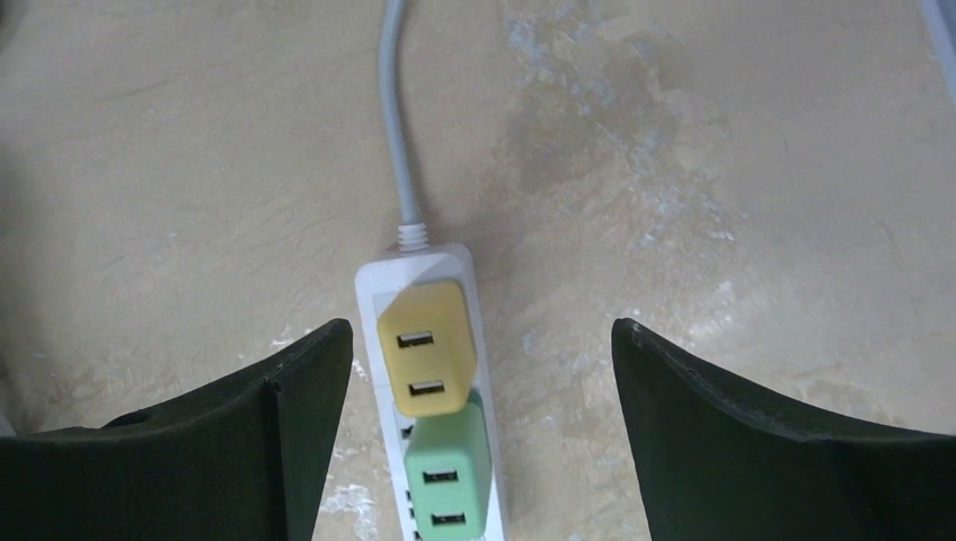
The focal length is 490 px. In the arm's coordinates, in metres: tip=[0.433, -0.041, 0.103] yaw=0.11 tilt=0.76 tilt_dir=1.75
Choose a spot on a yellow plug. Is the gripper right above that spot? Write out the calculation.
Yellow plug: at (426, 338)
Where the gripper would land: (495, 284)
Gap right in the picture ~ -0.021 m
Gap up in the picture ~ -0.008 m
Picture right, in the arm's axes = (cos(yaw), sin(yaw)) = (cos(0.11), sin(0.11)) = (0.994, 0.110)
Picture up, in the arm's axes = (-sin(yaw), cos(yaw)) = (-0.110, 0.994)
Move = gap right * picture right + gap up * picture up = -0.021 * (0.994, 0.110) + (-0.008) * (-0.110, 0.994) = (-0.020, -0.010) m
Goal = tip + move = (0.433, -0.041) + (-0.020, -0.010) = (0.413, -0.051) m
Length of the move = sqrt((-0.020)**2 + (-0.010)**2) = 0.022 m
Lined up (within 0.02 m)? 0.022 >= 0.02, so no
